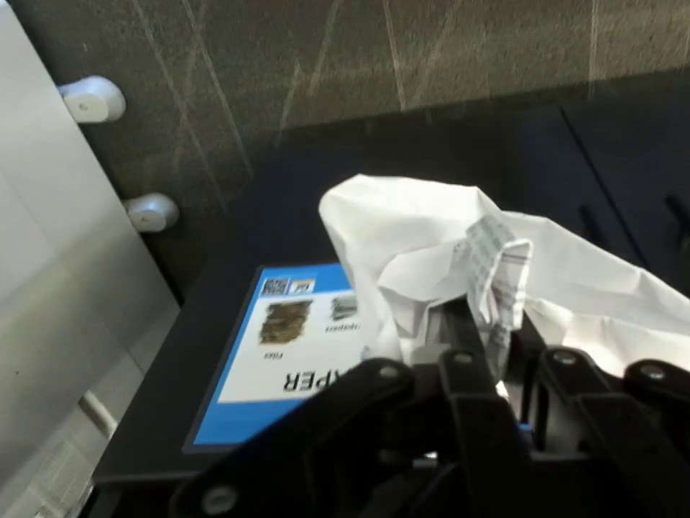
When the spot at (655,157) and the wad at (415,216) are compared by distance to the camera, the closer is the wad at (415,216).
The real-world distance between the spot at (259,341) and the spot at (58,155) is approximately 63 cm.
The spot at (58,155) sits 91 cm from the camera.
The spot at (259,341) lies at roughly 48 cm from the camera.
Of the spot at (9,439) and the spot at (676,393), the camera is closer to the spot at (676,393).
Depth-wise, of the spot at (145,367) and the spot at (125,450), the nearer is the spot at (125,450).
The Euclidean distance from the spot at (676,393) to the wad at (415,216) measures 9 cm.
